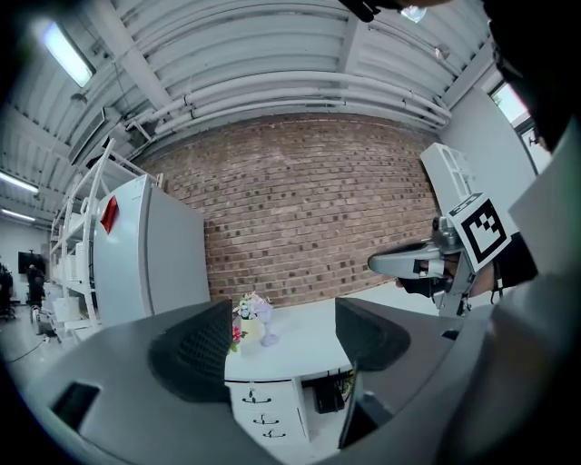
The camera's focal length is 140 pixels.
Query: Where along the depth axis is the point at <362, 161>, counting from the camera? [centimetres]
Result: 113cm
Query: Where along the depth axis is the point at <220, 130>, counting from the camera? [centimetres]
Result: 118cm
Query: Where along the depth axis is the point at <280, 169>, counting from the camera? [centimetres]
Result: 109cm
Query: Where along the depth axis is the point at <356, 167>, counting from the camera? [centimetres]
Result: 112cm
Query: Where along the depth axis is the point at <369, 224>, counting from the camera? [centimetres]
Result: 103cm
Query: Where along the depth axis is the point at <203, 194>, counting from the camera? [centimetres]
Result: 105cm
